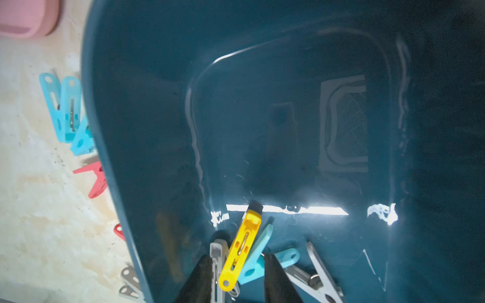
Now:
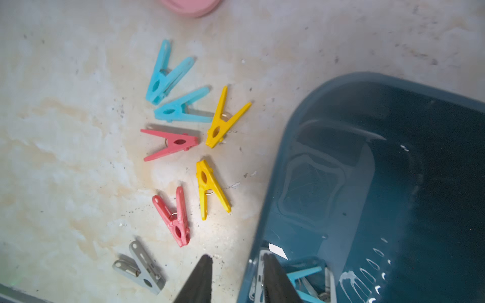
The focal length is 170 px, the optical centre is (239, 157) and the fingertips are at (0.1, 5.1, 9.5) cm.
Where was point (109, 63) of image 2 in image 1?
[31, 123]
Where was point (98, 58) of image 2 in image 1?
[23, 124]
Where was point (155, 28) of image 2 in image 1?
[37, 65]
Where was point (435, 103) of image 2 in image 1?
out of view
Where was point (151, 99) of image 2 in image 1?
[63, 139]
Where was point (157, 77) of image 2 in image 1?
[55, 115]
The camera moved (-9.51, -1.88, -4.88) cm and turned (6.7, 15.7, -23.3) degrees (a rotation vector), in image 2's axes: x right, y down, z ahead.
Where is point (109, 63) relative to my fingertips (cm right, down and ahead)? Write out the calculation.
Same point in image 1: (31, 123)
Lens distortion: small
With the camera's turn undone = (31, 123) rotated by (-6.7, -15.7, 23.3) degrees = (-76, 6)
Shift in x = -76 - 109 = -185 px
Pixels from centre = -76 - 239 = -315 px
Depth = (focal length * move right - pixels from centre * move ahead) / shift = (170 * (-9.51) - (-315) * (-4.88)) / (-185) = (-1616.7 - 1537.2) / (-185) = -3153.9 / (-185) = 17.0 cm
Right of the camera ≈ -13.0 cm
Down from the camera ≈ -8.8 cm
From the fingertips = (right, down, depth) - fingertips = (-13.0, -8.8, 17.0) - (0.1, 5.1, 9.5) = (-13.1, -13.9, 7.5) cm
Would the fingertips close on that exact spot? no
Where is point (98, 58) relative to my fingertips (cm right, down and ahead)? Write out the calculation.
Same point in image 1: (23, 124)
Lens distortion: small
With the camera's turn undone = (23, 124) rotated by (-6.7, -15.7, 23.3) degrees = (-92, -1)
Shift in x = -92 - 98 = -190 px
Pixels from centre = -92 - 239 = -331 px
Depth = (focal length * move right - pixels from centre * move ahead) / shift = (170 * (-9.51) - (-331) * (-4.88)) / (-190) = (-1616.7 - 1615.28) / (-190) = -3231.98 / (-190) = 17.0 cm
Right of the camera ≈ -14.2 cm
Down from the camera ≈ -9.2 cm
From the fingertips = (right, down, depth) - fingertips = (-14.2, -9.2, 17.0) - (0.1, 5.1, 9.5) = (-14.3, -14.3, 7.5) cm
Would the fingertips close on that exact spot? no
